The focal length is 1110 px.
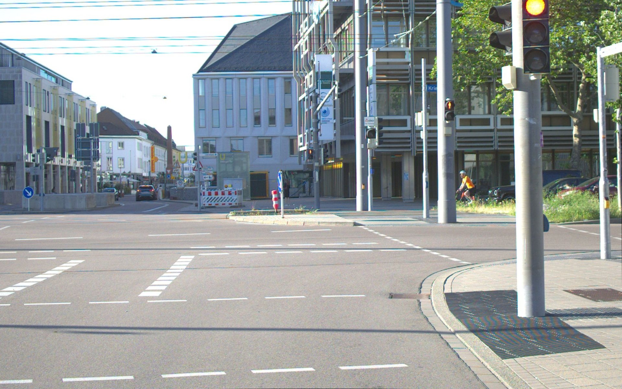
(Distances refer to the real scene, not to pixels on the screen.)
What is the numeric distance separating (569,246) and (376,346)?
13.8 metres

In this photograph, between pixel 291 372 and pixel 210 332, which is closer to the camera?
pixel 291 372

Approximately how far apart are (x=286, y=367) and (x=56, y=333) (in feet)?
9.46

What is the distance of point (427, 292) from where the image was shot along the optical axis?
46.3 feet

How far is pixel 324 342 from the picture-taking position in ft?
32.5

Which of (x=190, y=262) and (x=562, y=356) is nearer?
(x=562, y=356)

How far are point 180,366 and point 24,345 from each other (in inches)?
74.0

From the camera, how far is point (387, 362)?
350 inches

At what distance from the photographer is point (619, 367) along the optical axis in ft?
27.9

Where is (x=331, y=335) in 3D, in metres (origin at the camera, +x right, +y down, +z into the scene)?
(0.21, 1.34, 10.35)

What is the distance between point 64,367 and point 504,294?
21.8 feet

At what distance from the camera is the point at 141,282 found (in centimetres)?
1540

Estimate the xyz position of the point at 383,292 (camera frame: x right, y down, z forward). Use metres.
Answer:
(0.94, 1.28, 14.06)

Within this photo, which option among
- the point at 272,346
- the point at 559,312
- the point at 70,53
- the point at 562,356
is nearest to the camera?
the point at 562,356

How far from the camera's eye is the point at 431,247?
22.0 m

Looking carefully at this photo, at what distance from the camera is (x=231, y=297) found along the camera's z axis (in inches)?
537

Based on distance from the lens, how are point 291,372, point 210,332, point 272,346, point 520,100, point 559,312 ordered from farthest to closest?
point 520,100 → point 559,312 → point 210,332 → point 272,346 → point 291,372

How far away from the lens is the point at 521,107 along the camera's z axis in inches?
2458

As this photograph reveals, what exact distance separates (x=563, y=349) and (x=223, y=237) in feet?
53.2

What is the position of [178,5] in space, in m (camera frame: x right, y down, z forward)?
(-4.02, -5.66, 34.08)

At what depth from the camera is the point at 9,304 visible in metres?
12.8

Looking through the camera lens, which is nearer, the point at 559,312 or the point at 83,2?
the point at 559,312

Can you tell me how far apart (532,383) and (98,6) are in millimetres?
27909
